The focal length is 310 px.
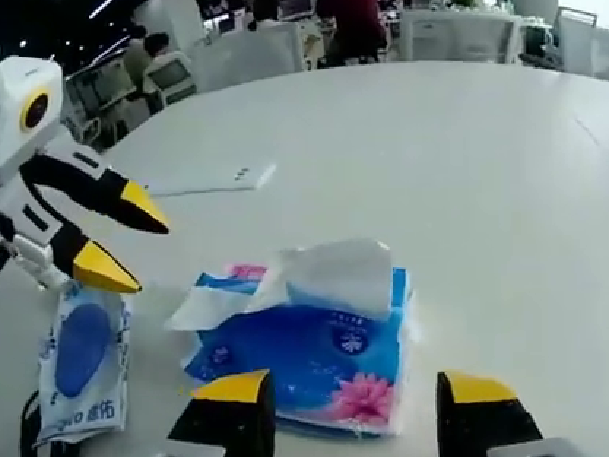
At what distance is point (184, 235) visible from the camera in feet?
1.110

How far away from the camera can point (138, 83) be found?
256.7 centimetres

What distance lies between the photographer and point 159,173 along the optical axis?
51.5 centimetres

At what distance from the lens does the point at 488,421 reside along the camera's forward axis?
6.1 cm

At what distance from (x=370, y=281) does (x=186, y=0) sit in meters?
6.014

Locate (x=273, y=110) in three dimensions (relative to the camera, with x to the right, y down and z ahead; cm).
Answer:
(-6.9, -24.6, 61.0)

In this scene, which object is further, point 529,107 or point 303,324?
point 529,107

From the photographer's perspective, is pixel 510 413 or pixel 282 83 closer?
pixel 510 413

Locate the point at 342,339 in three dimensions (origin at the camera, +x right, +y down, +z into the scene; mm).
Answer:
(20, 60, 158)

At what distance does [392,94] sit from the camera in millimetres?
537

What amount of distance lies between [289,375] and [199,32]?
5.858m

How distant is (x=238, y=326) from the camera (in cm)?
18.3

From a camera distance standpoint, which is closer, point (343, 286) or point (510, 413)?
point (510, 413)

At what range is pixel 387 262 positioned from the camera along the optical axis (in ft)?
0.454

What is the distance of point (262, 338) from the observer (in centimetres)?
17.5

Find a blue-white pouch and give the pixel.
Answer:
[82, 371]

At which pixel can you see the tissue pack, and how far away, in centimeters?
[301, 340], 16.6 centimeters

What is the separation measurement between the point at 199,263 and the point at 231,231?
0.049 meters

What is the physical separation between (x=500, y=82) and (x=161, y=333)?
2.431ft
